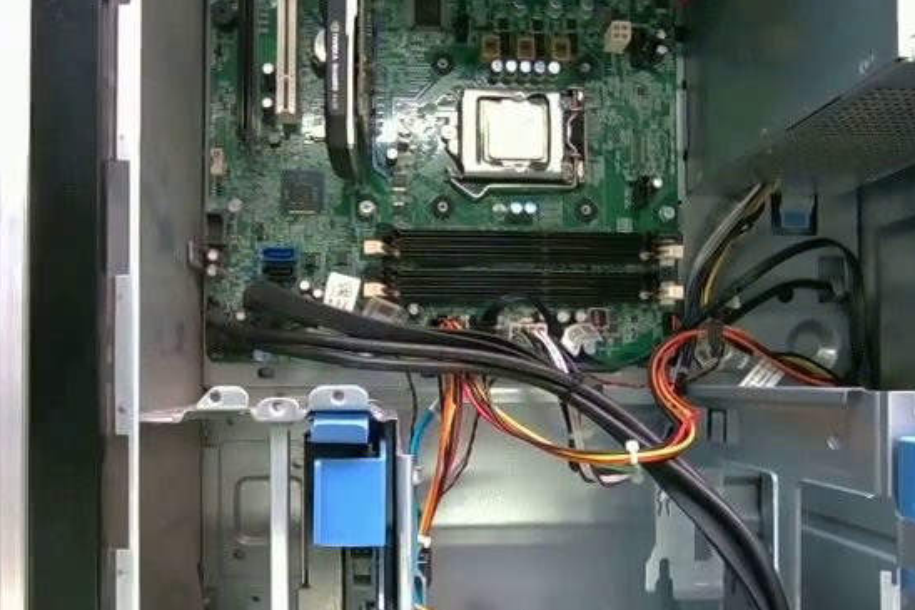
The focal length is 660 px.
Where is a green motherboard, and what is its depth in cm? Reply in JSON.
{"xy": [475, 161], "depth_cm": 33.7}
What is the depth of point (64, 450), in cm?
17.5
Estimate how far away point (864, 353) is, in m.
0.349
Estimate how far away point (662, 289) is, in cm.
33.1
